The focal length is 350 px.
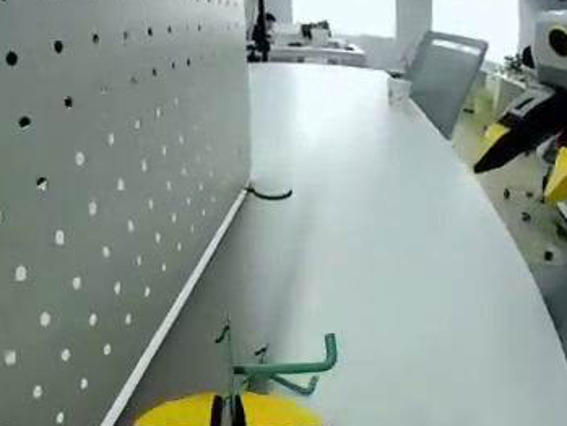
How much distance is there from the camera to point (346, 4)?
4.613 metres

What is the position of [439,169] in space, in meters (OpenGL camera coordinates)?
(0.266, 0.074, -0.536)

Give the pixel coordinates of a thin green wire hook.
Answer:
[275,363]

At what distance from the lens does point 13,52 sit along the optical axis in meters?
0.084

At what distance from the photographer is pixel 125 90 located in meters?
0.159

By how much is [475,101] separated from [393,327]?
17.341 ft

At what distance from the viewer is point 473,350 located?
232 mm

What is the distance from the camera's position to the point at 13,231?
0.318 feet

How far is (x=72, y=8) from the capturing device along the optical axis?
0.107 metres

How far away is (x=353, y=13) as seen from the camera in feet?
15.330

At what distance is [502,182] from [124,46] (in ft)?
9.743

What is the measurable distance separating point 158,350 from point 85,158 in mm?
154

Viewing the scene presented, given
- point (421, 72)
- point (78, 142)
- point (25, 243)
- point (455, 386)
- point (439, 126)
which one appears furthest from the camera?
point (421, 72)

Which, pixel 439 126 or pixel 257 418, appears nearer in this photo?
pixel 257 418

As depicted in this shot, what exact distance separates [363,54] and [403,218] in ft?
10.505

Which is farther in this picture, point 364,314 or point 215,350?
point 364,314

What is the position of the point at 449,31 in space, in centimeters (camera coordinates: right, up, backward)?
(290.9, 300.6, -471.6)

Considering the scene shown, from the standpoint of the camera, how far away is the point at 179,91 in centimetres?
22.2
